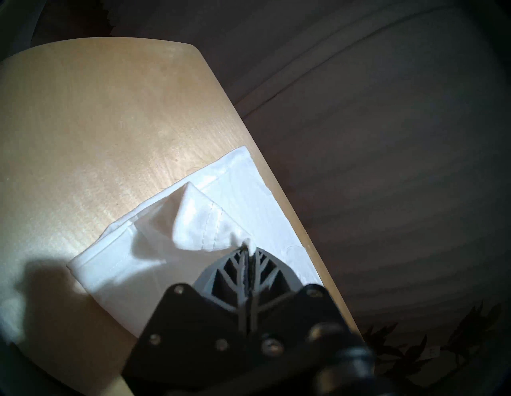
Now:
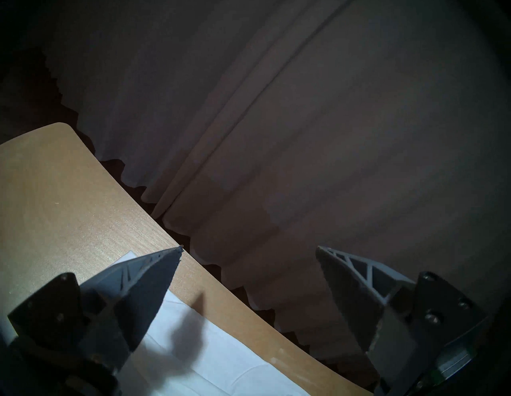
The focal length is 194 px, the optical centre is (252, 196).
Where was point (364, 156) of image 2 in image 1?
[382, 142]
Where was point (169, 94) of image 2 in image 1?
[230, 49]
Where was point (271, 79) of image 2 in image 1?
[325, 60]
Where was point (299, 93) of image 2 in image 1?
[345, 78]
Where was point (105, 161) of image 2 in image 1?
hidden
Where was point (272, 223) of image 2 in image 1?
[290, 182]
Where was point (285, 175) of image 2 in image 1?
[314, 142]
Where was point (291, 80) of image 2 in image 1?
[341, 65]
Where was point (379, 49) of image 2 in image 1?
[414, 63]
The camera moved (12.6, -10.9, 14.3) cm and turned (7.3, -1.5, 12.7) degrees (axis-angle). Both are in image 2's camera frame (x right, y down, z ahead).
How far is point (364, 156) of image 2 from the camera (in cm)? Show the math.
Same point in image 1: (382, 142)
Lens distortion: too large to triangulate
Depth by eye ≈ 60.5 cm
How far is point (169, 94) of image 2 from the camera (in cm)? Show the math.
Same point in image 1: (230, 49)
Lens distortion: too large to triangulate
Depth by eye ≈ 73.9 cm
